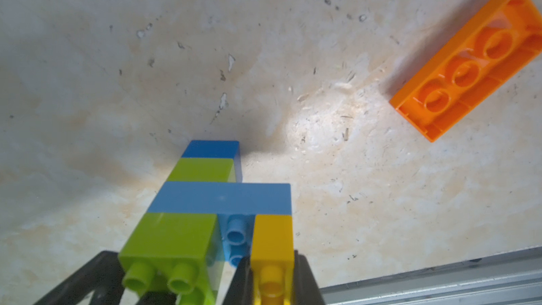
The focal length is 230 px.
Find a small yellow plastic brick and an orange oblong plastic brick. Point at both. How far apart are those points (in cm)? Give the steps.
Small yellow plastic brick: at (273, 256), depth ~ 7.6 cm
Orange oblong plastic brick: at (506, 34), depth ~ 10.6 cm
Difference in the image plane ~ 13.5 cm
Depth difference = 10.6 - 7.6 = 3.0 cm
Total distance = sqrt(difference in the image plane**2 + depth difference**2) = sqrt(13.5**2 + 3.0**2) = 13.8 cm
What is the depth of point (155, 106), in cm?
14.0
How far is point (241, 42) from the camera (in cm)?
12.2
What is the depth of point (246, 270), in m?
0.076
